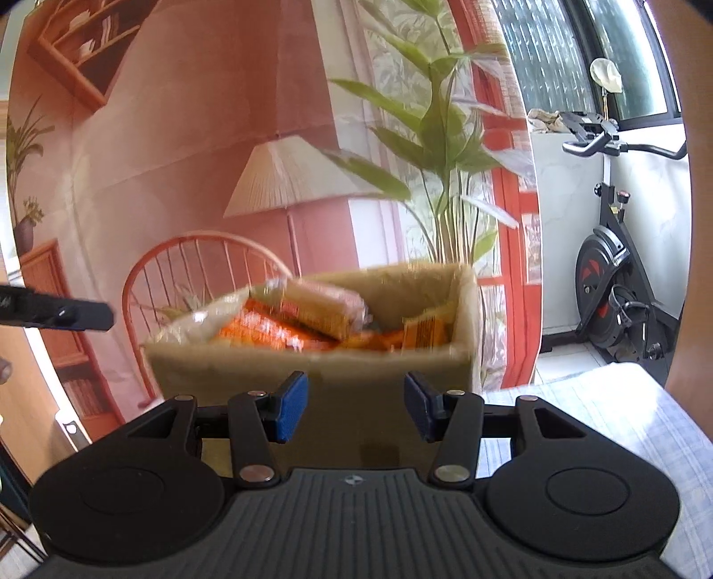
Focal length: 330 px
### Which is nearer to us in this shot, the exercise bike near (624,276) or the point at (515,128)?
point at (515,128)

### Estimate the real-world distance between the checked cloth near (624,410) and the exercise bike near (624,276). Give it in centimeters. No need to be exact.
90

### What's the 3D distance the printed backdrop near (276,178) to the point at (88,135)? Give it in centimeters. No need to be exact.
45

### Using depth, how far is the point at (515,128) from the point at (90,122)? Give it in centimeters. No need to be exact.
88

